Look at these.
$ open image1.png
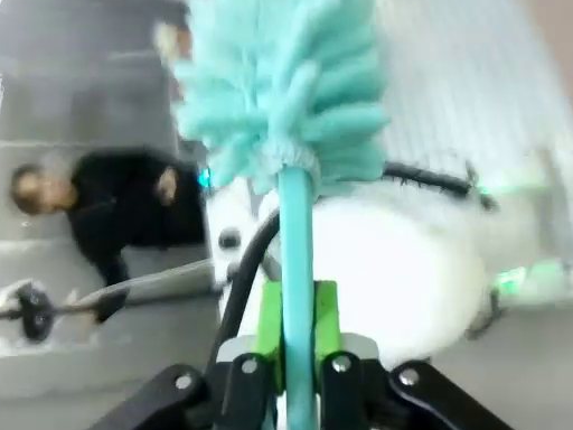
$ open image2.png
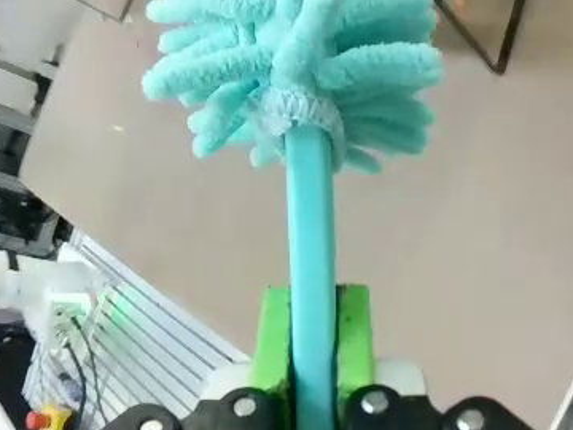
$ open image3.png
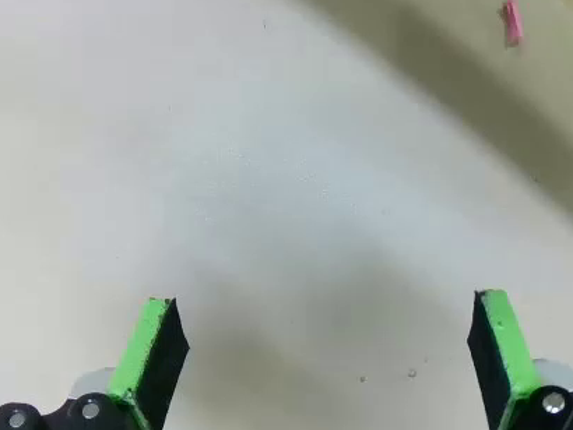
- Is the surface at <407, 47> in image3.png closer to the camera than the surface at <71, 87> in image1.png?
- Yes.
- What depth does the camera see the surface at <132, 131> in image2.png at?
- 37.7 in.
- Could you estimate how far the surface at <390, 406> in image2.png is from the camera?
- 4.0 in.
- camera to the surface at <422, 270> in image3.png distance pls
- 9.5 in.
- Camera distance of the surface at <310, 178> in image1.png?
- 4.8 in.
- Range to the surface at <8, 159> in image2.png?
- 108.5 in.
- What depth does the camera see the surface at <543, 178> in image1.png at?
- 20.4 in.
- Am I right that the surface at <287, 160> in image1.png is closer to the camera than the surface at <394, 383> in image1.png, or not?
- No.
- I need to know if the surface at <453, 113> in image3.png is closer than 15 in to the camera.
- Yes.
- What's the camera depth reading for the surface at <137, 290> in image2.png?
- 42.3 in.
